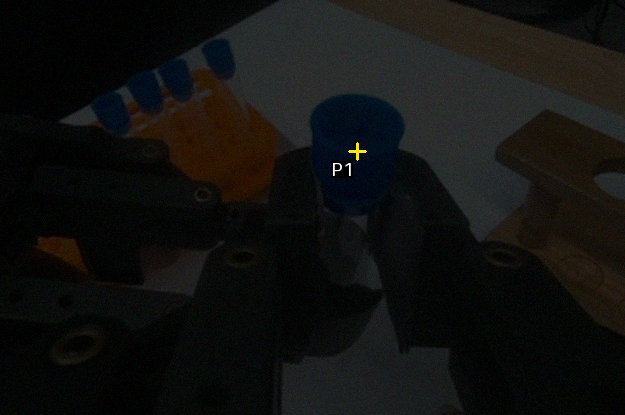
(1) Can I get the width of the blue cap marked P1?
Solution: About 12 mm.
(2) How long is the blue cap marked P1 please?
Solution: About 20 mm.
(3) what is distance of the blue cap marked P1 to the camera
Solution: About 66 mm.
